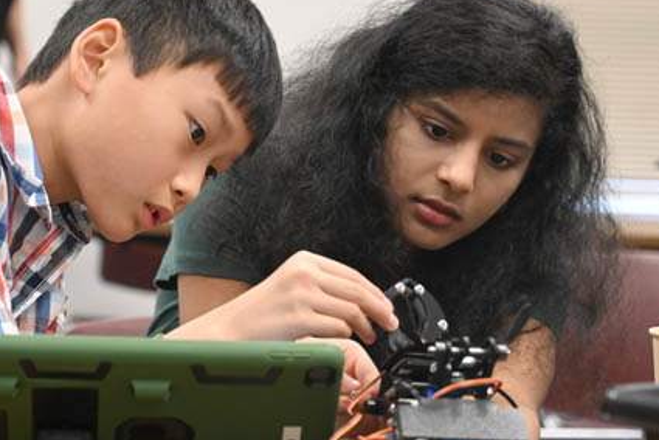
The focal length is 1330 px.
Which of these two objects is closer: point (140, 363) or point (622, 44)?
point (140, 363)

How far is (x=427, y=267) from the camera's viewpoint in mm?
1651

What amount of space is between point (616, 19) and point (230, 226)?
10.9 ft

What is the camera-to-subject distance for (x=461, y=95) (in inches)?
58.9

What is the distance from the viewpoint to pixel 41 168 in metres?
1.17

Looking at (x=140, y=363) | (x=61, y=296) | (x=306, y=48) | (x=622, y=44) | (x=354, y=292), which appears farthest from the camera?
(x=622, y=44)

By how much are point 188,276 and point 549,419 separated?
4.56ft

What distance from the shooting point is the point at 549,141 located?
1.62 metres

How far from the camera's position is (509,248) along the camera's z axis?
1637 mm

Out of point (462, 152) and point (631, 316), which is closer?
point (462, 152)

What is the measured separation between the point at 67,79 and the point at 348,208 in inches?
18.6

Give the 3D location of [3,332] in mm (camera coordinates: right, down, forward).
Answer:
(-248, 86, 1000)

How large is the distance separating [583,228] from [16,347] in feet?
3.24

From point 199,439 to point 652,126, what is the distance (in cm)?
396

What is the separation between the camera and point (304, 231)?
1546 mm

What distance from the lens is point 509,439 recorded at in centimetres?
85

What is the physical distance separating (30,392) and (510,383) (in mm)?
801

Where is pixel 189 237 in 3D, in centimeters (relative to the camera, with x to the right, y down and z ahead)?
(-17, 2, 157)

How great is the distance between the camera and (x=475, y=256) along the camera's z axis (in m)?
1.65

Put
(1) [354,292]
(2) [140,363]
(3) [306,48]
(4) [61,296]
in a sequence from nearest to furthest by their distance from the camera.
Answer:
(2) [140,363]
(1) [354,292]
(4) [61,296]
(3) [306,48]

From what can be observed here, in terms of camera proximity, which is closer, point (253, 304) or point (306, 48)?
point (253, 304)

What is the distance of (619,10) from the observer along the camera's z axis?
462 cm

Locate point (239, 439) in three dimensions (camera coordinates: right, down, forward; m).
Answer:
(-0.06, 0.15, 0.91)
